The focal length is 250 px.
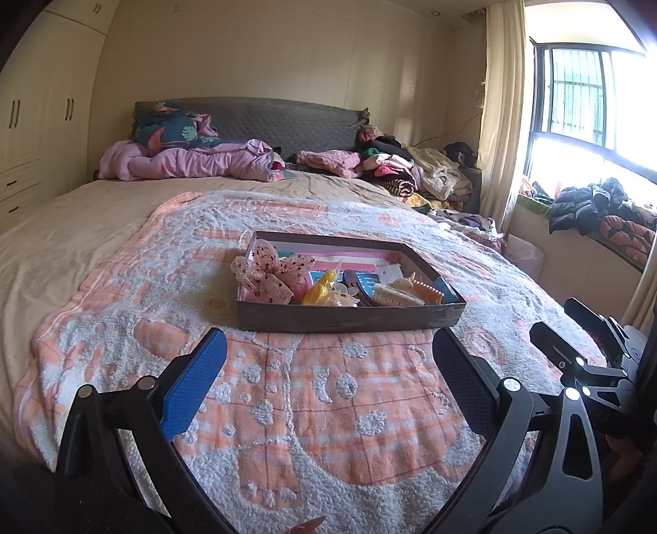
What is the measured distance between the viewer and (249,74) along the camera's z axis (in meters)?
1.764

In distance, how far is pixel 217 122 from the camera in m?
1.744

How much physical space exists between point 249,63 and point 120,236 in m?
2.193

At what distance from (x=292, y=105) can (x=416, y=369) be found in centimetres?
225.0

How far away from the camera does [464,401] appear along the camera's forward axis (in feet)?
0.236

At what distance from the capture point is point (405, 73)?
6.637ft

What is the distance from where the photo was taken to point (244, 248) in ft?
1.513

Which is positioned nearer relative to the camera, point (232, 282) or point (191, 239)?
point (232, 282)

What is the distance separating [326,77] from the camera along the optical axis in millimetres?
1934

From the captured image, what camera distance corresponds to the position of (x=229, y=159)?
1.240 metres

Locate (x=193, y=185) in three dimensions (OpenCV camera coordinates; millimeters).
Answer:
(-620, -349, 1016)

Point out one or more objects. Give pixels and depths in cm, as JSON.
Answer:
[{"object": "pink dotted bow", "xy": [267, 273], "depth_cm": 31.3}, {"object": "blanket", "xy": [312, 411], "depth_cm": 19.2}, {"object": "pink quilt", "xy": [193, 162], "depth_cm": 118.8}, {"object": "shallow dark grey box", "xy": [349, 318], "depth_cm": 28.0}]

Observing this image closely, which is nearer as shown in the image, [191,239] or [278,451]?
[278,451]

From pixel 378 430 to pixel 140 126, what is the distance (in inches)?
78.76

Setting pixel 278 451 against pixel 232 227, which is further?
pixel 232 227

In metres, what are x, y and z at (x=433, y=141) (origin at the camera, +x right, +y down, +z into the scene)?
(1.141, -1.287, 2.340)

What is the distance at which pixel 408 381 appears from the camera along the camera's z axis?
23.4 centimetres

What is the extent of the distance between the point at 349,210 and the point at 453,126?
2.096 m
